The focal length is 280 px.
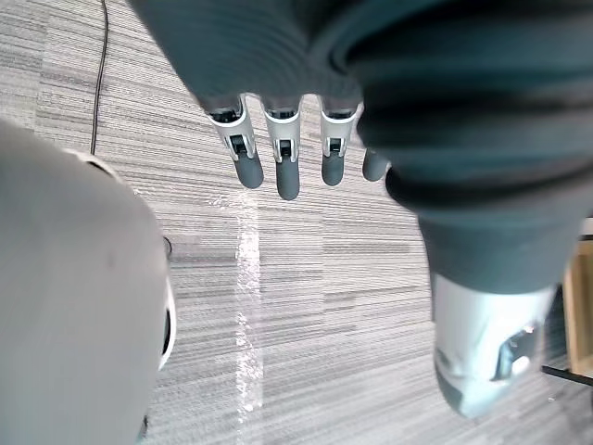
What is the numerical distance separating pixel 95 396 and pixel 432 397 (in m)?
0.933

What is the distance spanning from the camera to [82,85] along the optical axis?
1.450ft

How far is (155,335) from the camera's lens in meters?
0.135

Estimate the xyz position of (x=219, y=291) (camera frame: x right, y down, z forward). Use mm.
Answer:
(-161, 116, 528)

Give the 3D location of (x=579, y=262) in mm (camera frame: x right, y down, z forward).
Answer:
(1029, 122, 1037)

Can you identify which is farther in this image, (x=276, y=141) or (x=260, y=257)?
(x=260, y=257)

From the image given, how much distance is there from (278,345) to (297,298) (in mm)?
104

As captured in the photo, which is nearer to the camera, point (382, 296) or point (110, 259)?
point (110, 259)

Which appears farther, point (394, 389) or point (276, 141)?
point (394, 389)

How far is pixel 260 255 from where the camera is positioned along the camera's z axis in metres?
0.573

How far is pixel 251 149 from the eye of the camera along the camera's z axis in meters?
0.146

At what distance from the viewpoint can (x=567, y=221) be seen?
0.046 meters

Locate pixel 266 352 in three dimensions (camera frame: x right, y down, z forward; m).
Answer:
(-0.077, 0.249, 0.568)

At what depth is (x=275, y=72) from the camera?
0.072 m

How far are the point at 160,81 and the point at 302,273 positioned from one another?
1.493ft

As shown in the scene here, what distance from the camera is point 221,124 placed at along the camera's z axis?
0.405 ft

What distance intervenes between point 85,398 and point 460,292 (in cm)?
12.7

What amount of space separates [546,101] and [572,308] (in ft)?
4.547

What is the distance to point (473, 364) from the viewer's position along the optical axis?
66mm

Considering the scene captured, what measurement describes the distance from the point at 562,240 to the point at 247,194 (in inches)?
21.49

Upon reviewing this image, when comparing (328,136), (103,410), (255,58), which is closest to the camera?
(255,58)

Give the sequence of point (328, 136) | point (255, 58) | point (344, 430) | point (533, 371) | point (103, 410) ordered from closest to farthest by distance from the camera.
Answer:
1. point (255, 58)
2. point (103, 410)
3. point (328, 136)
4. point (344, 430)
5. point (533, 371)

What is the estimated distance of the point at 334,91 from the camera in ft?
0.255
